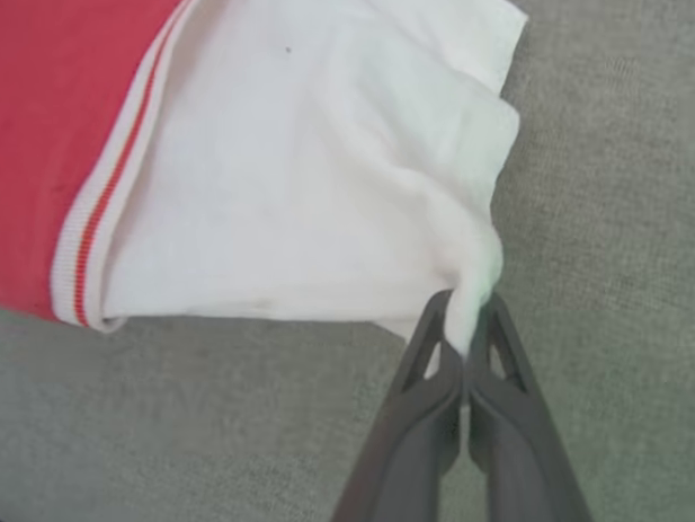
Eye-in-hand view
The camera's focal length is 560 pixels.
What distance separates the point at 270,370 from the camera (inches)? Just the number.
6.9
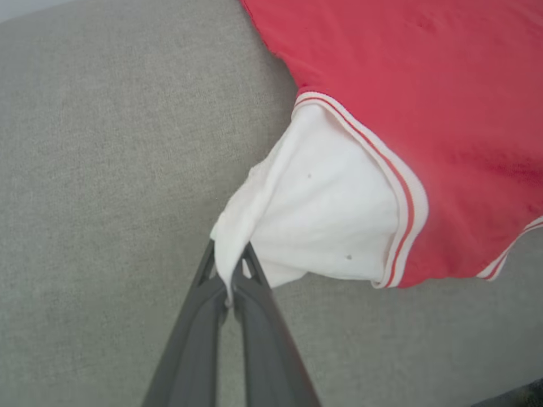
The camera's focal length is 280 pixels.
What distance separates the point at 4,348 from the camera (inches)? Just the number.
6.7
